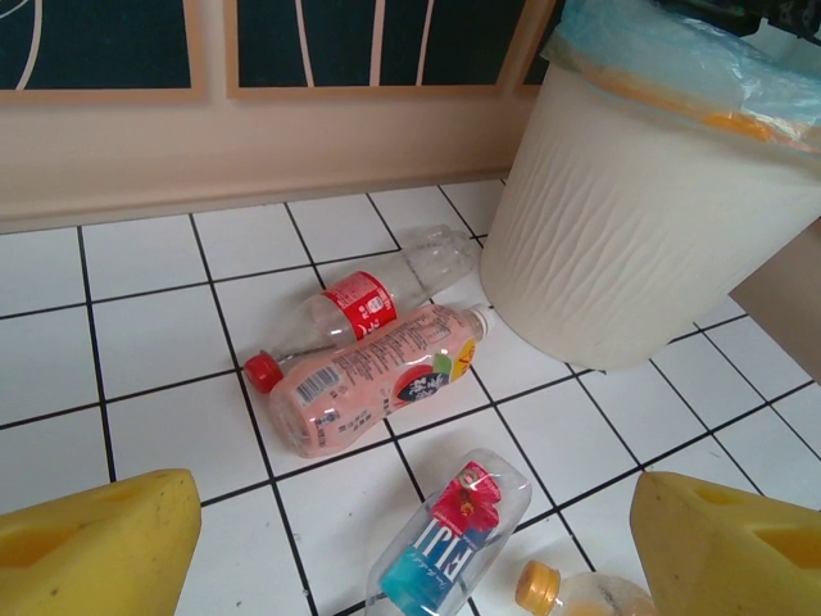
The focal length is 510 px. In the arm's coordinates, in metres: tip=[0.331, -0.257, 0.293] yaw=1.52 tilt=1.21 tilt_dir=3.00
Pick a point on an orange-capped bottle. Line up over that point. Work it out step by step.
Orange-capped bottle: pixel (552, 594)
Going straight down, the gripper lands: below the picture
Offset right in the picture ~ 0.151 m
Offset up in the picture ~ 0.046 m
Picture right, in the arm's axes = (cos(yaw), sin(yaw)) = (cos(1.52), sin(1.52)) = (0.051, 0.999)
Picture up, in the arm's axes = (-sin(yaw), cos(yaw)) = (-0.999, 0.051)
Move = offset right * picture right + offset up * picture up = 0.151 * (0.051, 0.999) + 0.046 * (-0.999, 0.051) = (-0.038, 0.153) m
Target = tip + move = (0.331, -0.257) + (-0.038, 0.153) = (0.293, -0.104) m
Distance to move = sqrt((-0.038)**2 + 0.153**2) = 0.158 m
Already lined up (within 0.02 m)? 0.158 >= 0.02, so no
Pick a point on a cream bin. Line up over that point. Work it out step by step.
Cream bin: pixel (642, 218)
Going straight down, the gripper lands: below the picture
Offset right in the picture ~ 0.192 m
Offset up in the picture ~ 0.256 m
Picture right, in the arm's axes = (cos(yaw), sin(yaw)) = (cos(1.52), sin(1.52)) = (0.051, 0.999)
Picture up, in the arm's axes = (-sin(yaw), cos(yaw)) = (-0.999, 0.051)
Move = offset right * picture right + offset up * picture up = 0.192 * (0.051, 0.999) + 0.256 * (-0.999, 0.051) = (-0.246, 0.205) m
Target = tip + move = (0.331, -0.257) + (-0.246, 0.205) = (0.085, -0.052) m
Distance to move = sqrt((-0.246)**2 + 0.205**2) = 0.320 m
Already lined up (within 0.02 m)? 0.320 >= 0.02, so no
